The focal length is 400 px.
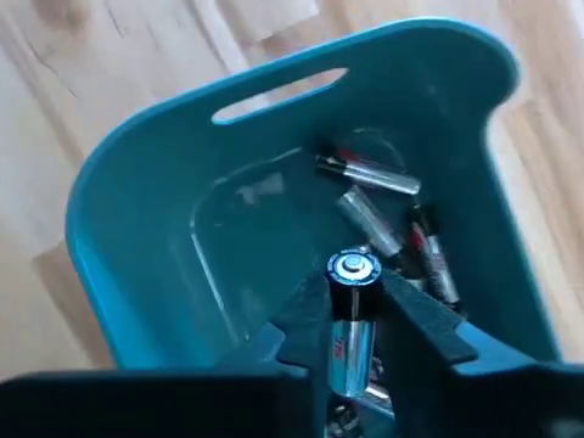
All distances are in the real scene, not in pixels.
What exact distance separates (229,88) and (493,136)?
0.151m

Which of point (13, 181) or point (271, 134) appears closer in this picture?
point (271, 134)

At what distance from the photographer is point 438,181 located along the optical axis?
0.181 metres

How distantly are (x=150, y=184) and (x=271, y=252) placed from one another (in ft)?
0.230

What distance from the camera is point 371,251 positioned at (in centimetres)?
19.3

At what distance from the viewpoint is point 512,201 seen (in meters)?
0.201

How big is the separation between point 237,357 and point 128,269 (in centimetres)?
8.9

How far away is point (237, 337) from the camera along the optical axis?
0.193 metres

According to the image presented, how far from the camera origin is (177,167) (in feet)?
0.492

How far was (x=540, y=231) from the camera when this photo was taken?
202 millimetres

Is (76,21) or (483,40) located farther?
(76,21)

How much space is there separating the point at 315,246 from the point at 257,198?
0.037 meters

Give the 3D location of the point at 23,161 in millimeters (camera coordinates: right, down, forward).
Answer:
(-123, -27, 188)

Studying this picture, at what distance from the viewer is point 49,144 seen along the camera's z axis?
18.9 cm

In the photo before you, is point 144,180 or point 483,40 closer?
point 483,40

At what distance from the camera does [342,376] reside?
0.107 metres

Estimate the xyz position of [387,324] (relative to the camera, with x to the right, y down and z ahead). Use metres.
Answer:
(0.021, 0.023, 0.085)
